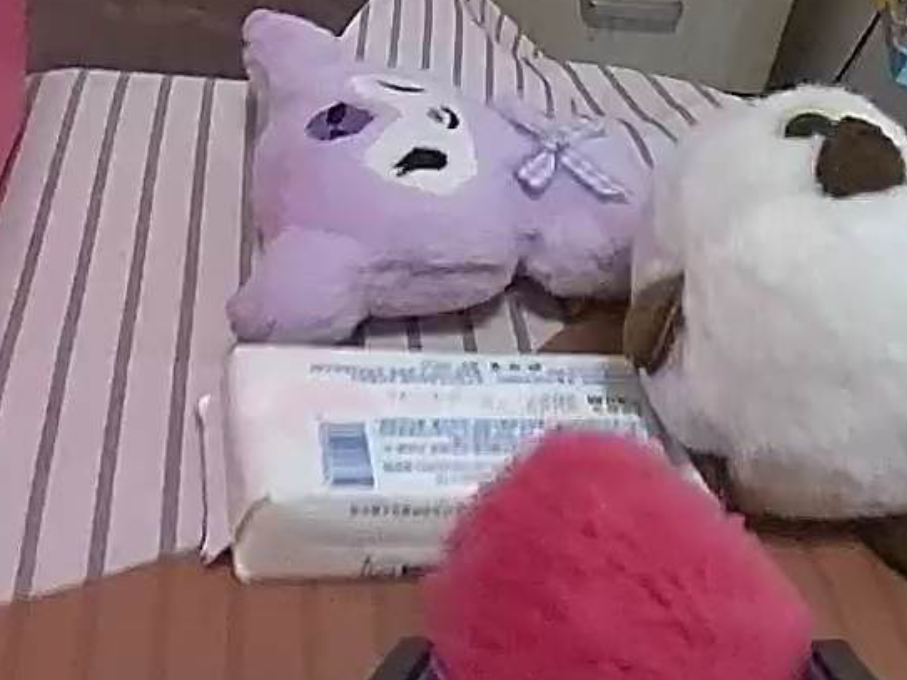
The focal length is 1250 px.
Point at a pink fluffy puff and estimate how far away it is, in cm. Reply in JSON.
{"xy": [620, 647], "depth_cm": 13.6}
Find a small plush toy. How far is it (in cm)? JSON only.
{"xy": [398, 194], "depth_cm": 25.0}
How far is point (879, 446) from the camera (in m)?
0.217
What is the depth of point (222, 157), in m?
0.304
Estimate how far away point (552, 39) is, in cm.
110.4
